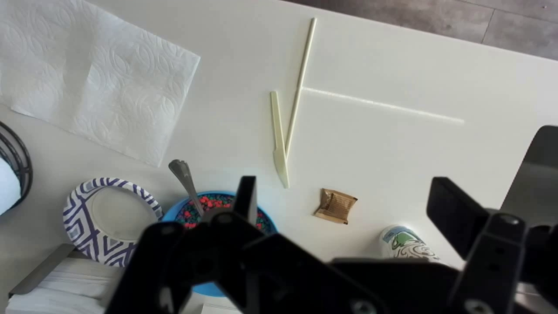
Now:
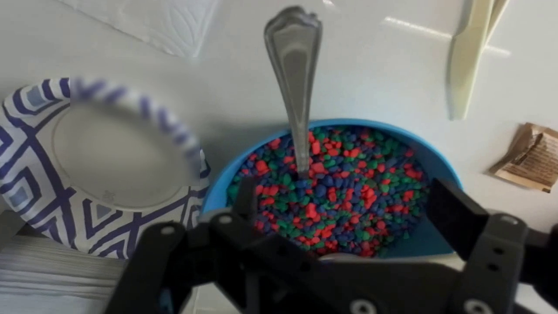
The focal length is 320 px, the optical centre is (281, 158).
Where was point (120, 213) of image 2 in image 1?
[122, 243]
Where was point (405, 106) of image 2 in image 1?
[260, 182]
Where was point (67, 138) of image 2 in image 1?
[98, 204]
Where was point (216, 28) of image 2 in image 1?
[167, 152]
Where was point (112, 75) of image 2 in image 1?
[122, 174]
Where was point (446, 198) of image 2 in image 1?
on the gripper
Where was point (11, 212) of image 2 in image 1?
[65, 244]
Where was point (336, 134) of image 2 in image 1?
[218, 197]
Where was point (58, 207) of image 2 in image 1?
[91, 239]
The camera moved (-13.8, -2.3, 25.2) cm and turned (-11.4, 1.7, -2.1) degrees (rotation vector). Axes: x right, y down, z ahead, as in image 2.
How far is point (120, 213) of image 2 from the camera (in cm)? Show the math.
Match in image 1: (122, 243)
Lens distortion: small
With the camera's turn undone = (122, 243) rotated by (11.4, -1.7, 2.1) degrees = (113, 172)
Parallax in y = 172 - 213 = -41 px
Pixels from centre = 172 - 158 = 14 px
Depth = (focal length · move down - pixels from centre · move ahead) / parallax = (320 · (-2.3) - 14 · 25.2) / (-41) = (-736 - 352.8) / (-41) = -1088.8 / (-41) = 26.6 cm
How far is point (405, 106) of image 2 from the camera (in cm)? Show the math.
Match in image 1: (260, 182)
Lens distortion: small
With the camera's turn undone = (260, 182) rotated by (11.4, -1.7, 2.1) degrees = (251, 117)
Parallax in x = 251 - 405 = -154 px
Pixels from centre = 251 - 281 = -30 px
Depth = (focal length · move right - pixels from centre · move ahead) / parallax = (320 · (-13.8) - (-30) · 25.2) / (-154) = (-4416 - (-756)) / (-154) = -3660 / (-154) = 23.8 cm
